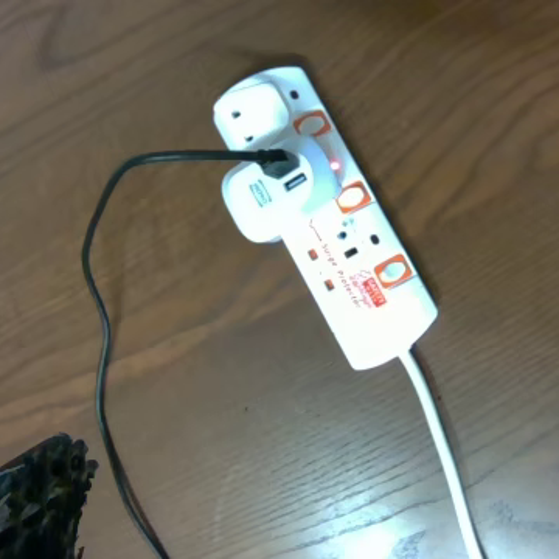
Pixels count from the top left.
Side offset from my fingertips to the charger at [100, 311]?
left 16.6 centimetres
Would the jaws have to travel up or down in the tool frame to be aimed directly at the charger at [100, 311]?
down
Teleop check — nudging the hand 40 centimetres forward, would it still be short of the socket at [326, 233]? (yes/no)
no
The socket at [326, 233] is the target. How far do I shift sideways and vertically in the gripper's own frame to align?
right 0.6 centimetres; down 3.8 centimetres
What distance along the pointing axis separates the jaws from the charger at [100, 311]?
26.5 centimetres
